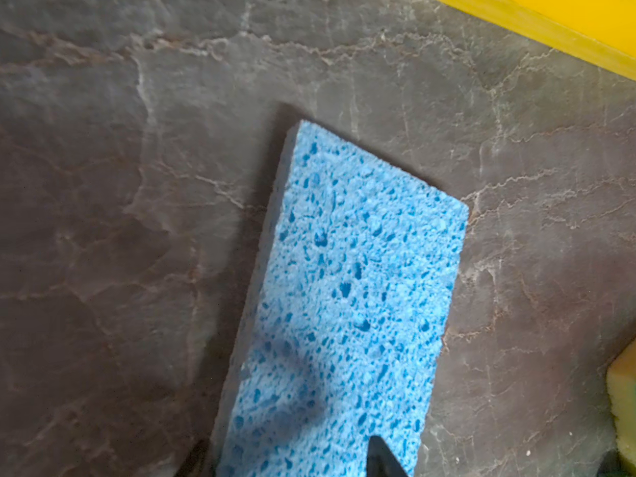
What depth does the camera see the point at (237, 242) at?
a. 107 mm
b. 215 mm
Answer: a. 107 mm
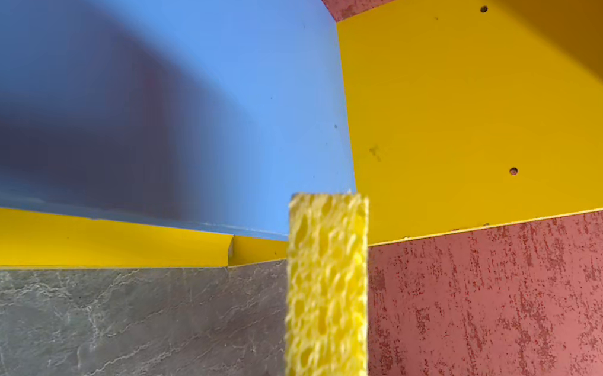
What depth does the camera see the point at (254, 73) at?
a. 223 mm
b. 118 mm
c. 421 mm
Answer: a. 223 mm
